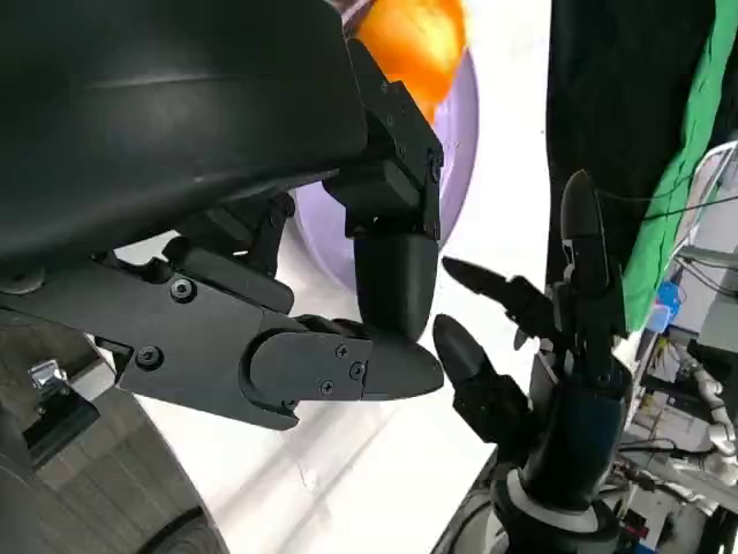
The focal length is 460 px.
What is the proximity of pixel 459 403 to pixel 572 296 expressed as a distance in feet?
0.304

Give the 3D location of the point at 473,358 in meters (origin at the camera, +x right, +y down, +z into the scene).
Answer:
(0.058, 0.047, 0.271)

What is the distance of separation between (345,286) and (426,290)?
153mm

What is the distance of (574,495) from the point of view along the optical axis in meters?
0.226

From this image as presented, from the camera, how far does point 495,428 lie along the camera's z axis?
26.1 centimetres

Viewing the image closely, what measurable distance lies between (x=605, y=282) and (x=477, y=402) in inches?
3.88

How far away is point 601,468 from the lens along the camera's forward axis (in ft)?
0.727

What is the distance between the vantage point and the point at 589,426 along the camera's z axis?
0.708ft

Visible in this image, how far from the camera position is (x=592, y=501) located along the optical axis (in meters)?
0.233

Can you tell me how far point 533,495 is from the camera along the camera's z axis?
9.28 inches

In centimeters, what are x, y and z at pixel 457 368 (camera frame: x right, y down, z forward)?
(4.8, 5.3, 26.7)

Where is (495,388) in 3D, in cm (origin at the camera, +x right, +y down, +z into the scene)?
(7.0, 6.4, 26.6)

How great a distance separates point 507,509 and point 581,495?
0.127 ft

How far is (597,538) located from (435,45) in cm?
25.2

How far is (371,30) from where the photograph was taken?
0.673ft

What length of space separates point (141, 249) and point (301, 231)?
0.280ft

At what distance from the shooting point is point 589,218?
232 millimetres

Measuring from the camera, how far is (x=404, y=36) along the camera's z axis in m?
0.208
